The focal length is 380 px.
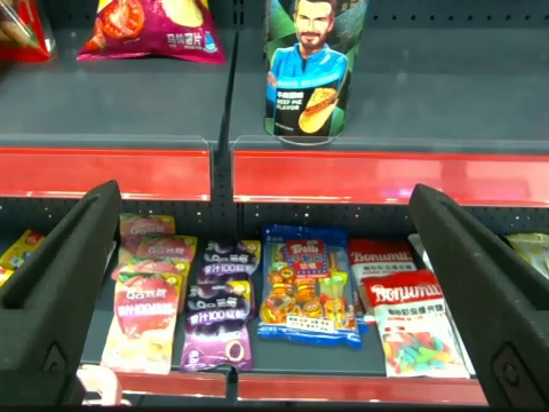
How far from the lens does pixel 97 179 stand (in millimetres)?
282

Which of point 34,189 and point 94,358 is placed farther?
point 94,358

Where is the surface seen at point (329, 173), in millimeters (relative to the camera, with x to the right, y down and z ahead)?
(42, -24, 285)

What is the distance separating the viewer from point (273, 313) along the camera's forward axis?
1.956 feet

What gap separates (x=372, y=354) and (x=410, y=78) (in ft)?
1.357

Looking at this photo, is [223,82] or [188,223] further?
[188,223]

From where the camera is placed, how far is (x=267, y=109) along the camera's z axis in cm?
29.4

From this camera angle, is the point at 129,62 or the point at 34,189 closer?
the point at 34,189

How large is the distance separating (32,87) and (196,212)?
15.37 inches

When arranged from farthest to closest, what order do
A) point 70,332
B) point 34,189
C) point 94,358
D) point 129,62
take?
1. point 94,358
2. point 129,62
3. point 34,189
4. point 70,332

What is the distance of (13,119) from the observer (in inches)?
11.91

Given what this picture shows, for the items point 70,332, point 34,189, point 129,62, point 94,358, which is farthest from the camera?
point 94,358

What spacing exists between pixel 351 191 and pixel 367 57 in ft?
0.695

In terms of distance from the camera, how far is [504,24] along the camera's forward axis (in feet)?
1.721

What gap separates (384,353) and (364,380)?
0.055 m

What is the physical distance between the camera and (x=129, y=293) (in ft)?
1.953

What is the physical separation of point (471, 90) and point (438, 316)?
38.5cm

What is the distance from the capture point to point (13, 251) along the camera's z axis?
0.666 metres

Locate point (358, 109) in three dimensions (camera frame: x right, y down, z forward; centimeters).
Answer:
(7.3, -8.3, 33.0)

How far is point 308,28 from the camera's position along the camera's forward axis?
237 millimetres

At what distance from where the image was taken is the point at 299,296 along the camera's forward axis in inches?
24.43

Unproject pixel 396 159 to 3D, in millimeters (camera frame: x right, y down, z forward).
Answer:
(91, -34, 285)
